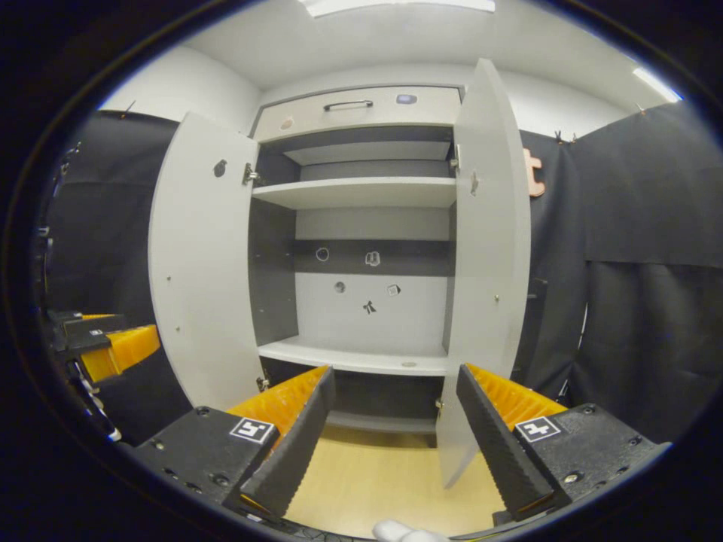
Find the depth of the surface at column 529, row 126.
~810 millimeters
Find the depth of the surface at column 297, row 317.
~838 millimeters
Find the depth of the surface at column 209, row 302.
~412 millimeters
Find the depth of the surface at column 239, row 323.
~505 millimeters
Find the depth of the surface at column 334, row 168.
~721 millimeters
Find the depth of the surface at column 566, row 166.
~750 millimeters
